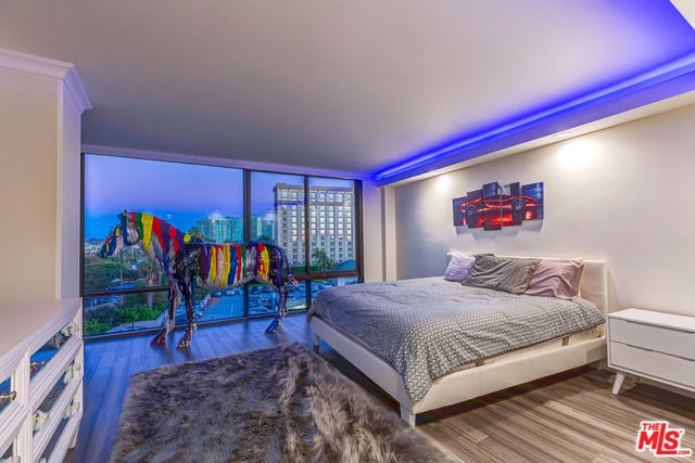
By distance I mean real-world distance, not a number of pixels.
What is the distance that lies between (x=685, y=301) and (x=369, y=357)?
98.0 inches

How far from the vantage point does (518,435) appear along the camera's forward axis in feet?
6.07

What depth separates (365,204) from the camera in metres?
5.65

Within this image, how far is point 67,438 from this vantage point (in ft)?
5.31

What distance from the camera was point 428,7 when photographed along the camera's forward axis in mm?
1612

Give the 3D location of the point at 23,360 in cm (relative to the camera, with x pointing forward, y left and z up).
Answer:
(117, 127, -50)

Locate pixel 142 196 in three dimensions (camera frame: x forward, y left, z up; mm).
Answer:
(4145, 2824, 479)

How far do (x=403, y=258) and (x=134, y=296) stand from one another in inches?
164

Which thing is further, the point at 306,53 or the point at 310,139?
the point at 310,139

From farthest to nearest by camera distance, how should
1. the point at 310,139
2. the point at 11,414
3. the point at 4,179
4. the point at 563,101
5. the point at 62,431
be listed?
the point at 310,139
the point at 563,101
the point at 4,179
the point at 62,431
the point at 11,414

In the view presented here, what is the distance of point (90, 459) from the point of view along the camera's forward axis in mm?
1690

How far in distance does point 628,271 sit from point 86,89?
4834mm

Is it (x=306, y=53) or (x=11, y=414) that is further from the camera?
(x=306, y=53)

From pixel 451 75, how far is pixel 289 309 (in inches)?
160

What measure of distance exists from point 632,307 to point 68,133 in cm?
486

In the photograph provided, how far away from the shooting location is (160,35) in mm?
1800

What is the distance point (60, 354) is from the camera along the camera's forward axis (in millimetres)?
1598

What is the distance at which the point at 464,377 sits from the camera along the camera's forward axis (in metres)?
2.00

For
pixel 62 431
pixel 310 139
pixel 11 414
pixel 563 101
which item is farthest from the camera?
pixel 310 139

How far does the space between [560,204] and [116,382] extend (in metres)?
4.58

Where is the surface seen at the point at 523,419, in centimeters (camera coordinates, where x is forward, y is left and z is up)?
(202, -119, -126)

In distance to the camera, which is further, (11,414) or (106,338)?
(106,338)

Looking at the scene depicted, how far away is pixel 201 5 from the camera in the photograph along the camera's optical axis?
158 centimetres
